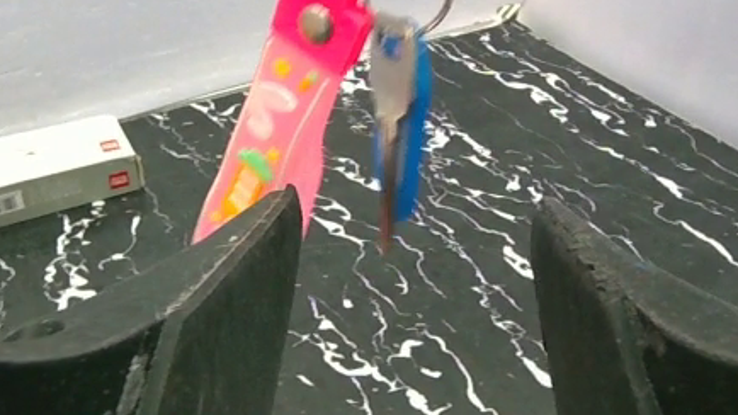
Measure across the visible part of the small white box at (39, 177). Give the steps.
True size ≈ 5.8 cm
Edges: (28, 132), (49, 213)
Apparent size = √((49 − 28)² + (213 − 132)²) = 84 px
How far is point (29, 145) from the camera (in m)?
0.44
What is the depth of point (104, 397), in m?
0.06
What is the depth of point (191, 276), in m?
0.09
